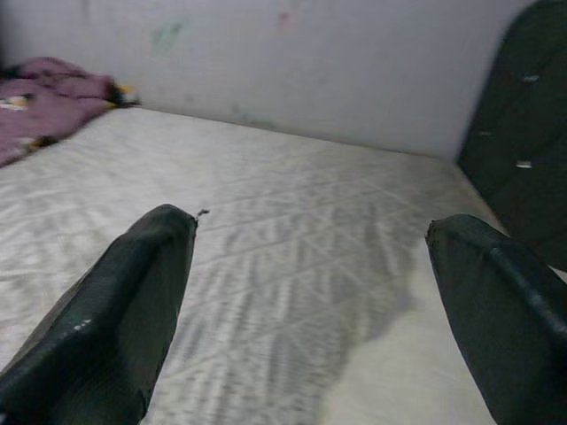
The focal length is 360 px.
Report the point-to-point distance between point column 346, row 237 and point column 524, row 88.
A. 106.6 cm
B. 62.9 cm
C. 22.0 cm
D. 37.2 cm
B
Tell me how much more distant point column 524, row 88 is than point column 346, row 237.
A. 6.5 cm
B. 13.0 cm
C. 9.2 cm
B
Which one is deeper in the image, point column 424, row 201 or point column 209, row 283?
A. point column 209, row 283
B. point column 424, row 201
B
How far away from the viewer does point column 407, row 336 sit?
A. 25.8 cm
B. 10.0 cm
C. 41.5 cm
D. 16.0 cm
C
distance camera point column 73, row 168
A. 94.1 cm
B. 160.1 cm
A
